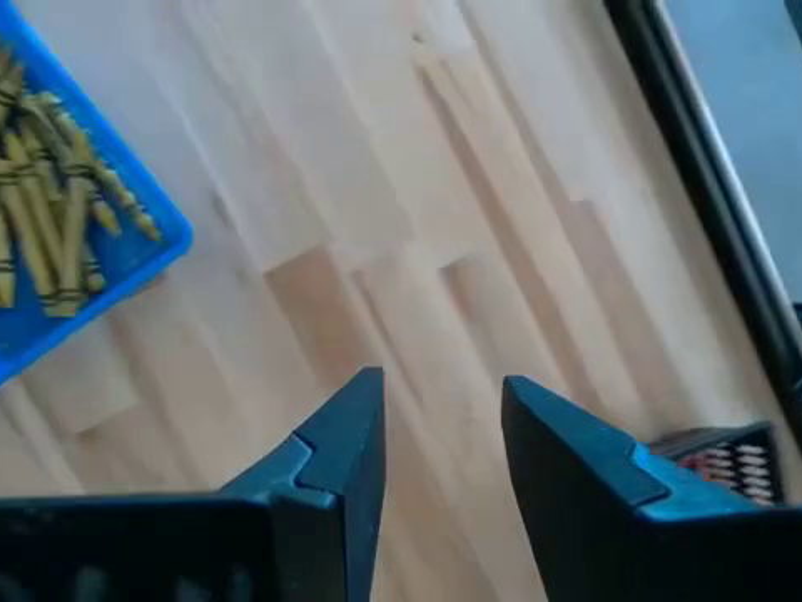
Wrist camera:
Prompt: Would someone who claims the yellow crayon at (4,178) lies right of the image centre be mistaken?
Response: yes

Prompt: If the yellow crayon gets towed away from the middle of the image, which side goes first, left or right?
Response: left

